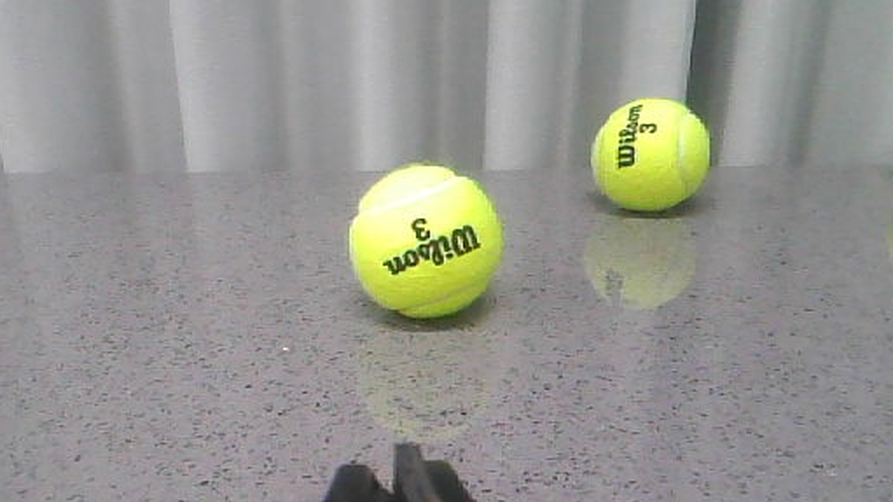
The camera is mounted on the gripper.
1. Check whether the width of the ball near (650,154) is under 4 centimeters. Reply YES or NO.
NO.
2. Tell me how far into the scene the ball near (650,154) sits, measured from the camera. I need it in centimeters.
49.0
